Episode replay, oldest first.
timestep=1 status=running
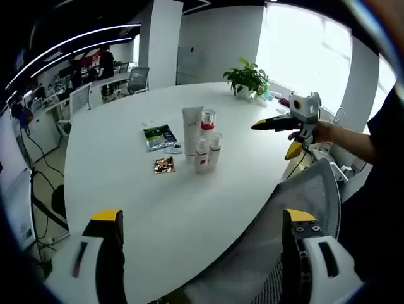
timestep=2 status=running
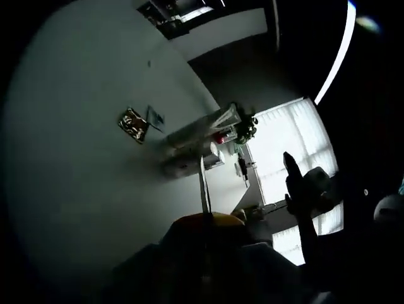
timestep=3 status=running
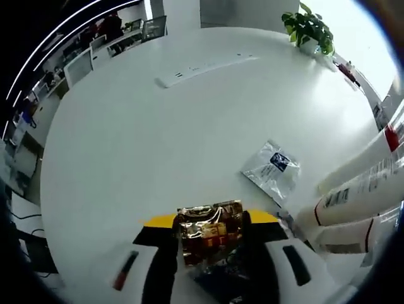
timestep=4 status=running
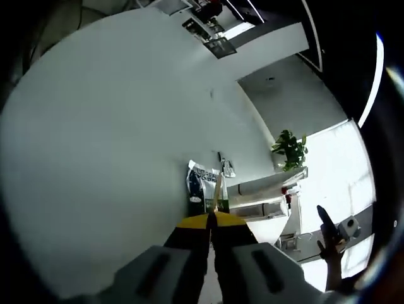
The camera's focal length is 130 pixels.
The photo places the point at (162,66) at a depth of 10.2 inches.
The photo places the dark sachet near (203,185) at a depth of 9.2 inches.
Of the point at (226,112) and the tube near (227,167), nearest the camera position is the tube near (227,167).
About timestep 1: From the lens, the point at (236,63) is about 89.0 inches away.
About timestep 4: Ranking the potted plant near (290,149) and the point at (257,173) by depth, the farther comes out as the potted plant near (290,149).
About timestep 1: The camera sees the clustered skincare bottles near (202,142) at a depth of 13.2 inches.
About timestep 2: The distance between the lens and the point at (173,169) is 10.4 inches.
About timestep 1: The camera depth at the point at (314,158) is 48.8 inches.
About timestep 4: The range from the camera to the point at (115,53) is 6.3 inches.
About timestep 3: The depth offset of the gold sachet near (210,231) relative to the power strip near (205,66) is -5.8 inches.
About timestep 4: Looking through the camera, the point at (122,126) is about 6.0 inches away.
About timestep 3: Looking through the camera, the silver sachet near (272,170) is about 5.4 inches away.
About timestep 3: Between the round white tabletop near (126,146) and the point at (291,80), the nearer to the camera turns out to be the round white tabletop near (126,146).
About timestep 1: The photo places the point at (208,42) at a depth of 93.5 inches.
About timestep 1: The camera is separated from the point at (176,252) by 8.8 inches.
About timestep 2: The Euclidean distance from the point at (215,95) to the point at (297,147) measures 81.0 inches.
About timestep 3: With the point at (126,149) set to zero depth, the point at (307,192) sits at -1.6 inches.
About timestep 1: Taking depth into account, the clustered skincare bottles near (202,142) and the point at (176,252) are 10.7 inches apart.
